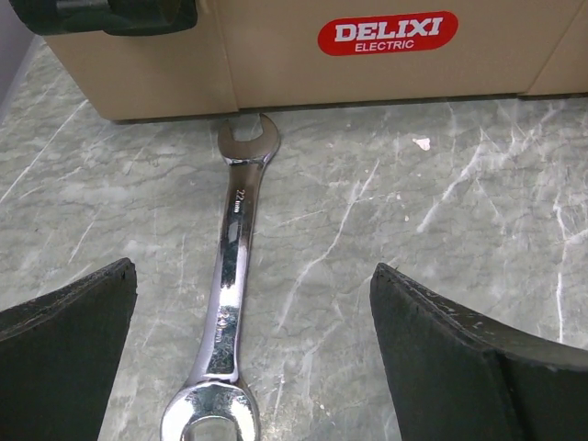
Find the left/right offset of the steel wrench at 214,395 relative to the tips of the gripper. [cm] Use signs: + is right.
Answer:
-2
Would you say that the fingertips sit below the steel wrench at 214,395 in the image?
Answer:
no
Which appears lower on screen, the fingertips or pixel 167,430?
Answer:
pixel 167,430
